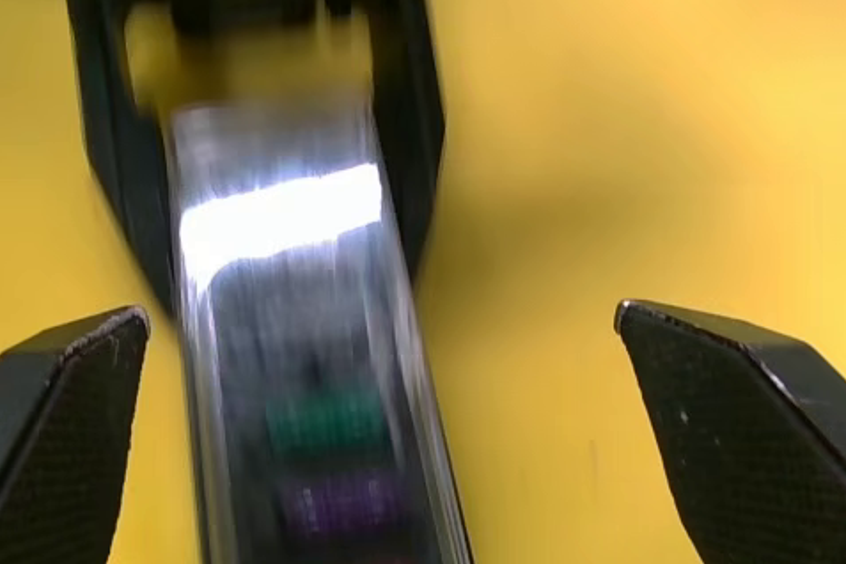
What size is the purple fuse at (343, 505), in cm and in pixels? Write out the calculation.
Real size ≈ 1.9 cm
Opposite edges: (285, 514), (402, 497)
Size in pixels = √((402 - 285)² + (514 - 497)²) = 118 px
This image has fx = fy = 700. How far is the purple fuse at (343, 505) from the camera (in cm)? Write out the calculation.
Depth = focal length · real size / size in pixels = 700 · 1.9 / 118 = 11.3 cm
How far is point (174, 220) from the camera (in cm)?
13.6
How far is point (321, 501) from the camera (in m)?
0.111
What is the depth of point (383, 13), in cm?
16.6
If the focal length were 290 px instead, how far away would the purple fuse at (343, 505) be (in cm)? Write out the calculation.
Depth = focal length · real size / size in pixels = 290 · 1.9 / 118 = 4.7 cm
